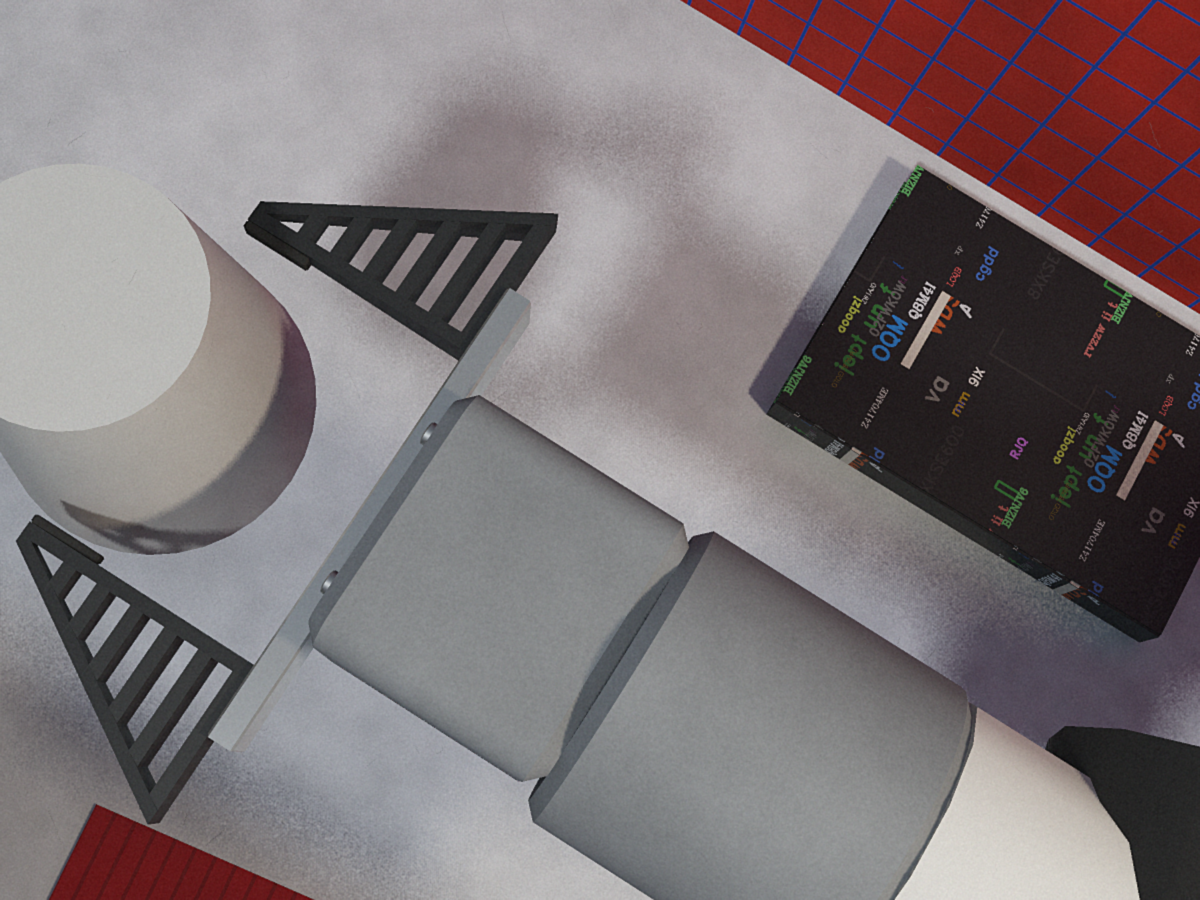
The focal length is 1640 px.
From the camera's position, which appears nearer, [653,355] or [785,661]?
[785,661]

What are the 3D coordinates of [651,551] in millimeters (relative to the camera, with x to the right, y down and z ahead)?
(10, 19, 307)

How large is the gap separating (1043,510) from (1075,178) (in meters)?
0.14

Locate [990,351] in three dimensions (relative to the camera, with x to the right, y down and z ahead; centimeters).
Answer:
(15.9, -4.0, 66.5)

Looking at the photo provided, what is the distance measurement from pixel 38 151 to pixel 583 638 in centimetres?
44.7

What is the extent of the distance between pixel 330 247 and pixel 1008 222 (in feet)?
0.92

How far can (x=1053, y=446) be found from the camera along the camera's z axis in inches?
25.95

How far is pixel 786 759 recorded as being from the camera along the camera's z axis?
29.4 centimetres

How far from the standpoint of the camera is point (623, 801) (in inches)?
11.75

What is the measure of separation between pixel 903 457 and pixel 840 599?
0.06 m

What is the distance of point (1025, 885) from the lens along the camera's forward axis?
294mm

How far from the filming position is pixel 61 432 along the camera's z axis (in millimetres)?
289

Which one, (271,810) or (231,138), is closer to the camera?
(271,810)

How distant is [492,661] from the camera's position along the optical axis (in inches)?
11.83

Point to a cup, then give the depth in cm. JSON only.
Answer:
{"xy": [141, 366], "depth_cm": 29.2}

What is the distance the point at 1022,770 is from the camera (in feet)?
1.01

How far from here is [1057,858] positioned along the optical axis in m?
0.30
